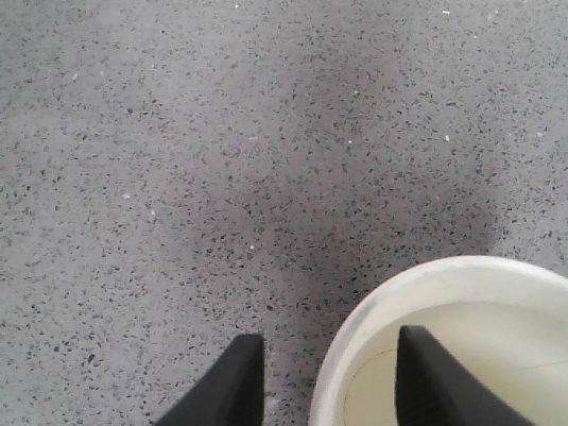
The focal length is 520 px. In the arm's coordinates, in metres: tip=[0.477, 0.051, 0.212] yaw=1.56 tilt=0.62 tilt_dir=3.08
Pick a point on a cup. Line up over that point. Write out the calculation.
Cup: at (534, 335)
Going straight down, the gripper lands at: (327, 363)
Error right in the picture ≈ 0.064 m
Error up in the picture ≈ 0.009 m
Picture right, in the arm's axes = (cos(yaw), sin(yaw)) = (cos(1.56), sin(1.56)) = (0.011, 1.000)
Picture up, in the arm's axes = (-sin(yaw), cos(yaw)) = (-1.000, 0.011)
Move = error right · picture right + error up · picture up = 0.064 · (0.011, 1.000) + 0.009 · (-1.000, 0.011) = (-0.008, 0.064) m
New position = tip + move = (0.477, 0.051) + (-0.008, 0.064) = (0.469, 0.115) m
Distance to move = √((-0.008)² + 0.064²) = 0.064 m
Lined up already (within 0.02 m)? 0.064 ≥ 0.02, so no
